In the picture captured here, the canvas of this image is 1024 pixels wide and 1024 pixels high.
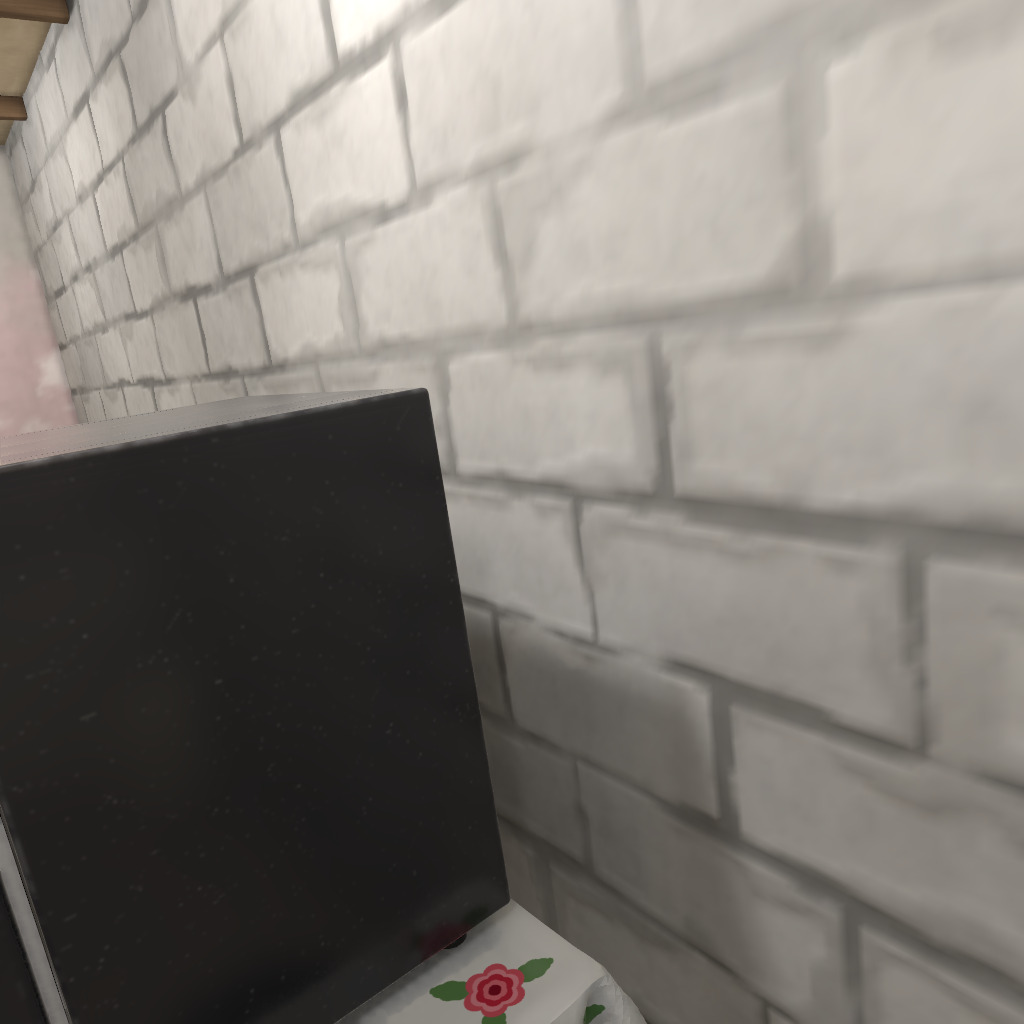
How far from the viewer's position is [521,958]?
0.852 m

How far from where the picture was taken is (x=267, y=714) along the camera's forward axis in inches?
26.74

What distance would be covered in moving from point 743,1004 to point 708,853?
0.201 metres

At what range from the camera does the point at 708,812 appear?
0.920 meters

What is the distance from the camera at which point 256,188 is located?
4.801 ft

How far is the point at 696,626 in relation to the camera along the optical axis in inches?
33.84

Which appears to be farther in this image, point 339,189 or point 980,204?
point 339,189

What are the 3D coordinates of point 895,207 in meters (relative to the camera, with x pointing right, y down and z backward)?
(0.290, -0.231, -0.590)

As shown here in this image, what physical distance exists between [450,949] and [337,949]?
0.592 feet

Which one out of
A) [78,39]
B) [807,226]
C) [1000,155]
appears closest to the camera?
[1000,155]

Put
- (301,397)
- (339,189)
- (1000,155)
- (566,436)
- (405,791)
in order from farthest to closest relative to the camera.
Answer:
(339,189)
(566,436)
(301,397)
(405,791)
(1000,155)

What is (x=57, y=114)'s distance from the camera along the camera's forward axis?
97.71 inches

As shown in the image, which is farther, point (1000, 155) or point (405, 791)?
point (405, 791)

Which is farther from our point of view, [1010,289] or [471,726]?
[471,726]

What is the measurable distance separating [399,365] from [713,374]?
59.7cm

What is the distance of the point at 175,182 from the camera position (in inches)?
70.56

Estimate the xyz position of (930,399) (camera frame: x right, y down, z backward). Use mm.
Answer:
(325, -87, -605)

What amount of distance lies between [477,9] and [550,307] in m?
0.344

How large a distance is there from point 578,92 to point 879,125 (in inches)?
13.08

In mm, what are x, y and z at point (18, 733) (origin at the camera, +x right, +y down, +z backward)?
(-358, 160, -564)

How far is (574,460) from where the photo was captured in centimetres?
94.8

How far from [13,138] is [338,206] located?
2.756 meters

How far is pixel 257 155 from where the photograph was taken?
4.674ft
